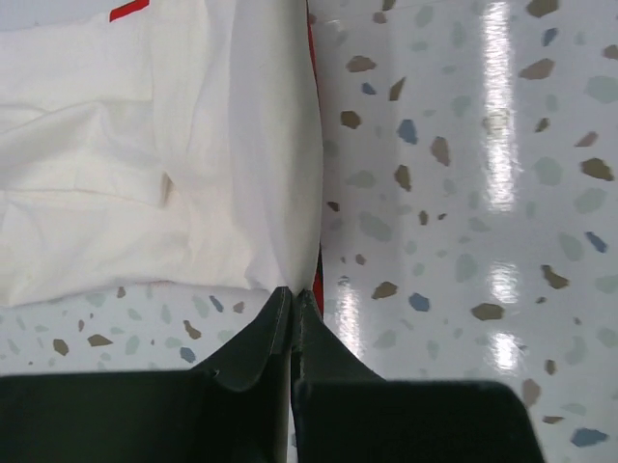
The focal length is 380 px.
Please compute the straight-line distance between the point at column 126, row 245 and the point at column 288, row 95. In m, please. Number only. 0.214
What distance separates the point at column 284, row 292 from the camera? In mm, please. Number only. 135
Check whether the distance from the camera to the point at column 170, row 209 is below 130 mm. nope
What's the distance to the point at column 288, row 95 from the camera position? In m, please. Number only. 0.168
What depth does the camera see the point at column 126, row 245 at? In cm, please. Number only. 30.9
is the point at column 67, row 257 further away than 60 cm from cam nope
